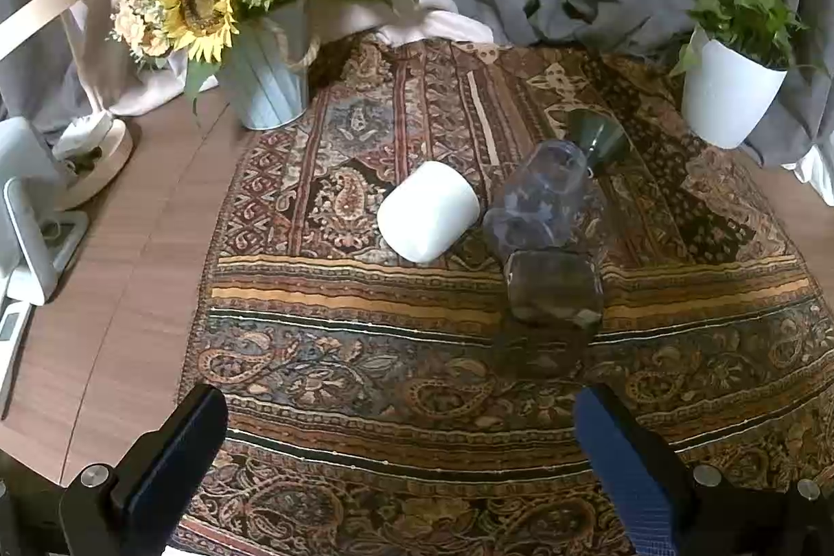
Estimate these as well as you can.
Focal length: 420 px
Which vertical edge of the picture, right or left, is nearest to the dark green cup seen at (596,136)?
Options: left | right
-> right
Consider two statements: the white cup seen at (427,211) is to the right of the dark green cup seen at (596,136), and the white cup seen at (427,211) is to the left of the dark green cup seen at (596,136). Which statement fails, the first claim or the second claim?
Options: the first claim | the second claim
-> the first claim
